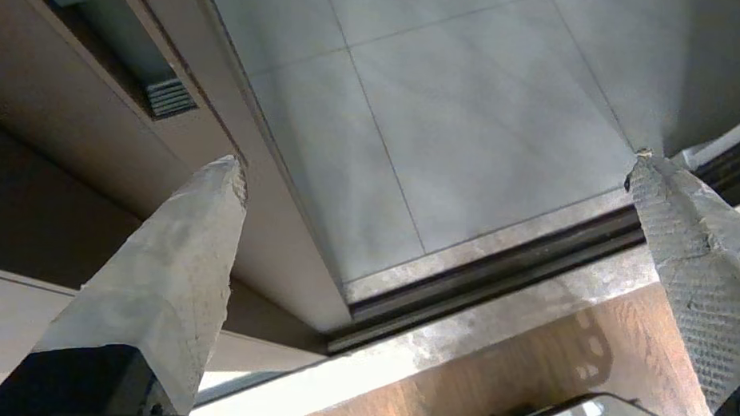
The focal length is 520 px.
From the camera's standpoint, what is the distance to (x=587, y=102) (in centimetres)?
131.9

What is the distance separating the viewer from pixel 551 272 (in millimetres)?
1221

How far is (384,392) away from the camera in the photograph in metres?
1.147

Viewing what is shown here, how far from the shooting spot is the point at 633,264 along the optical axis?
121.7 centimetres

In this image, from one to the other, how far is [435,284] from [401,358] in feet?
0.608

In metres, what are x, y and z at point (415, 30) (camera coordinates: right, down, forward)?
(0.118, -0.463, 1.343)

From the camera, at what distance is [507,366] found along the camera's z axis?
116.0 cm

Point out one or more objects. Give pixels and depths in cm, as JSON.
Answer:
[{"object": "dark floor track", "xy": [489, 264], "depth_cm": 122.8}]

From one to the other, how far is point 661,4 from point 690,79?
0.224 meters

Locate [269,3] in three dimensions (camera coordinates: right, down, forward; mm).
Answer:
(-263, -539, 1368)

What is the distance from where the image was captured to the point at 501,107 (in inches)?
51.52

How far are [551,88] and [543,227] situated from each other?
366 mm

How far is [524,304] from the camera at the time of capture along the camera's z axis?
120.3 cm

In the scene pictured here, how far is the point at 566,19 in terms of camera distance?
4.437 ft

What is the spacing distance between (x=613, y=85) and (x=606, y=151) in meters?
0.181
